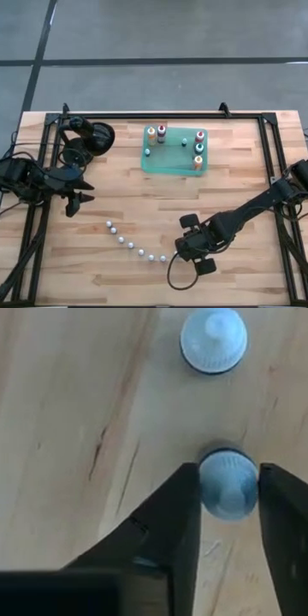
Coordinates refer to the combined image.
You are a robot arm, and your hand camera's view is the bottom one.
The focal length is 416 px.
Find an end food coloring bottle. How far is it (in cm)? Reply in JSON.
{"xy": [227, 484], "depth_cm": 10.5}
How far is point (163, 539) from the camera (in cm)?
6.7
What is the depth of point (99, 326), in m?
0.14
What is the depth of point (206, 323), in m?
0.10
